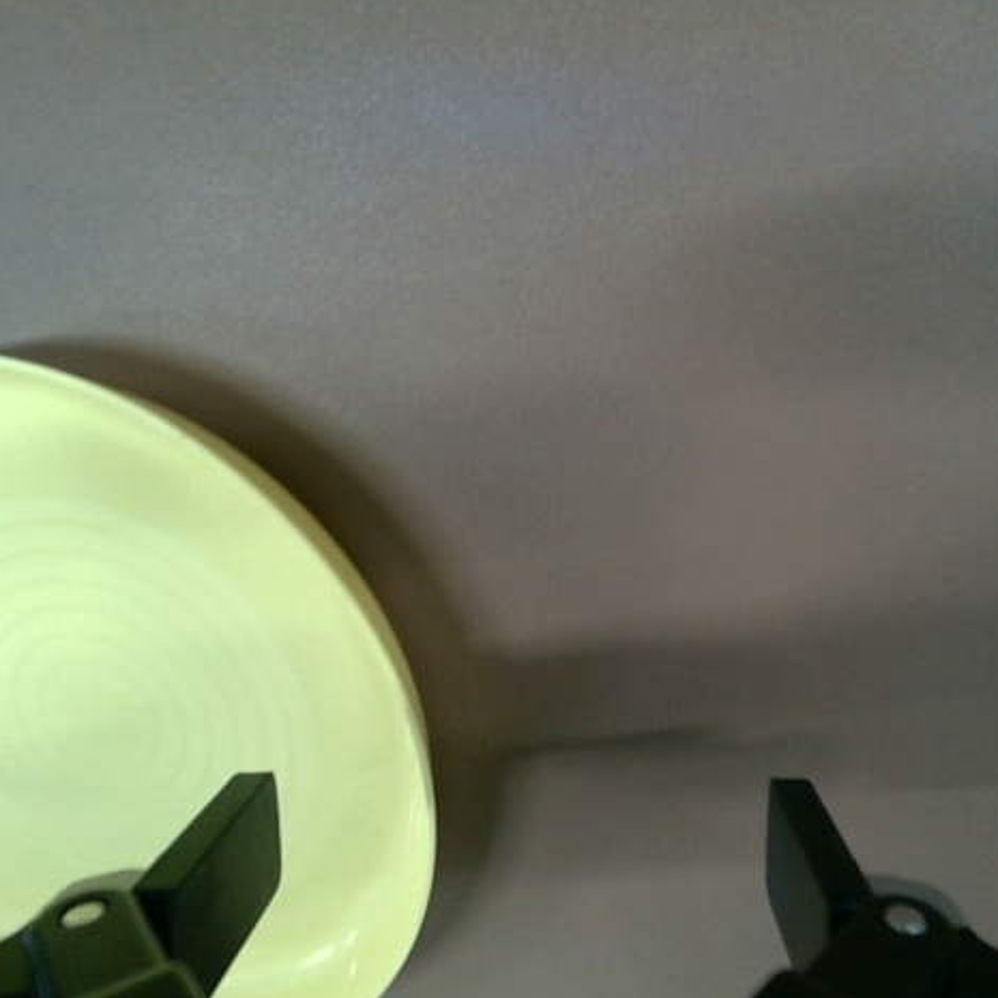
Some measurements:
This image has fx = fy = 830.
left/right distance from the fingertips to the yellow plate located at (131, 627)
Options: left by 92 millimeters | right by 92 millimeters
left by 92 millimeters
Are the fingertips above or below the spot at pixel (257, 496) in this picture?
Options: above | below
below
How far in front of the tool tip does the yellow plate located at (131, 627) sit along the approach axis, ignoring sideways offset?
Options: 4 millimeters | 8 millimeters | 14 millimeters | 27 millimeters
27 millimeters
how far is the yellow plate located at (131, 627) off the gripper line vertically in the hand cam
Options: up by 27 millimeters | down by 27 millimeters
up by 27 millimeters
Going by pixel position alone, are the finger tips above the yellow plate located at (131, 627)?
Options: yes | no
no
